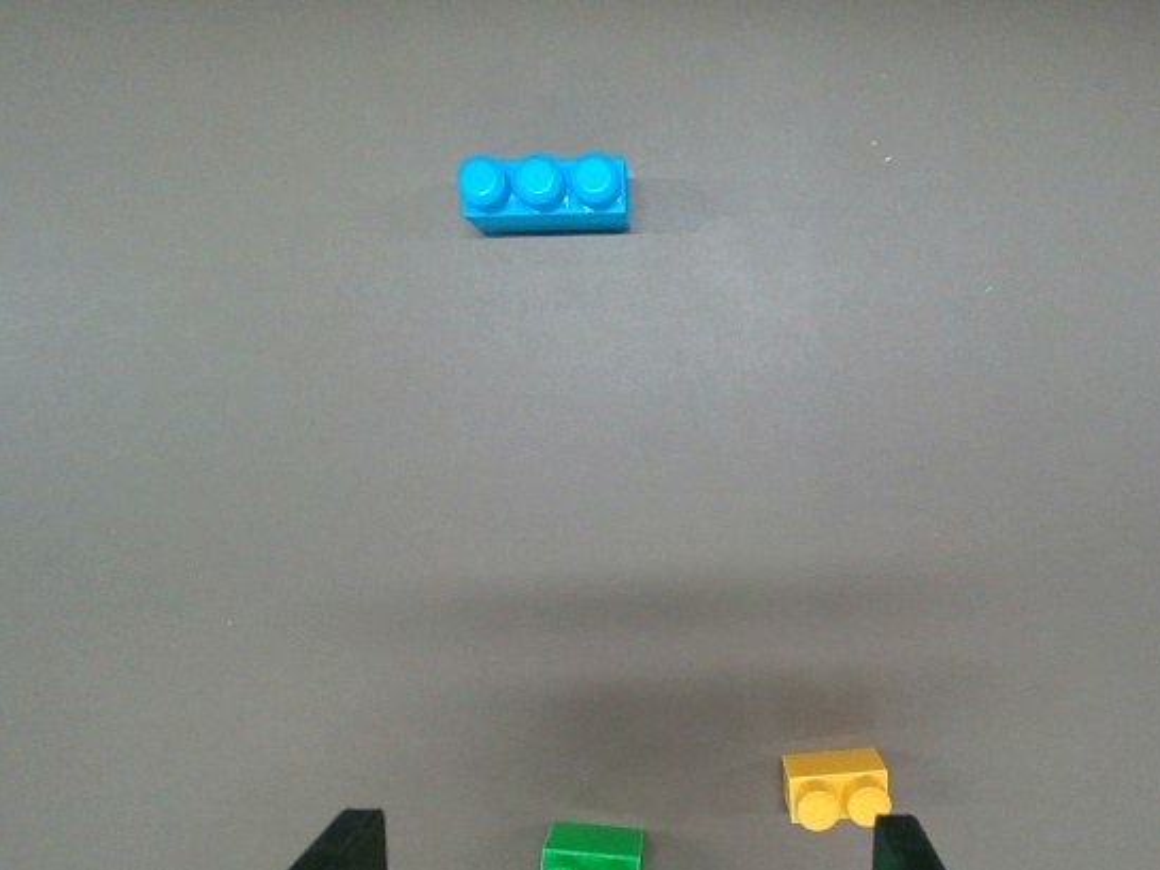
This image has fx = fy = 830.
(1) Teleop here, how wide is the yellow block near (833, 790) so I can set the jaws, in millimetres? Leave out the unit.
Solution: 65
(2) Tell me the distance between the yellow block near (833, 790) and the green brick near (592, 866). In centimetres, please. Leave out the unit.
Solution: 15.8
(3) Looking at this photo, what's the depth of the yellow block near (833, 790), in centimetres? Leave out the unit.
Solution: 50.9
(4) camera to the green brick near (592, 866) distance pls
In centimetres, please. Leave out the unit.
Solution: 51.6
